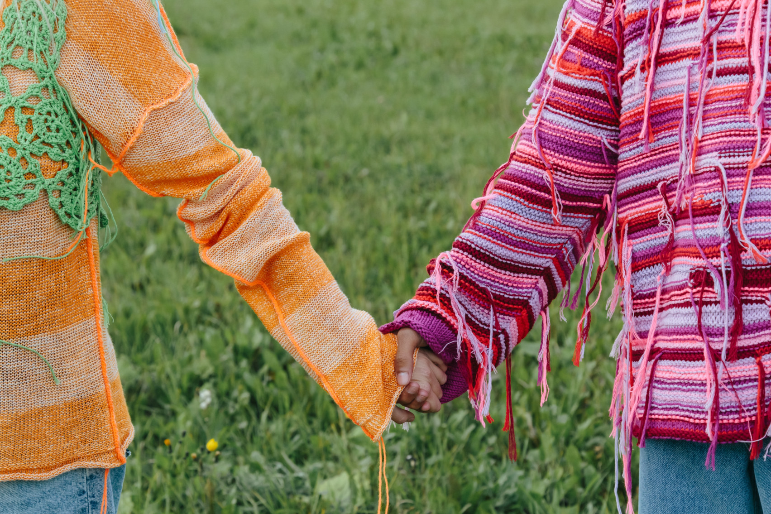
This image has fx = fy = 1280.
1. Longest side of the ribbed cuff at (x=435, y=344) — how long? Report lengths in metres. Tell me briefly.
I'd say 0.11 m.
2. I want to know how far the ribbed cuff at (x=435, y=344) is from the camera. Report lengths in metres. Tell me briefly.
Maybe 1.36 m.
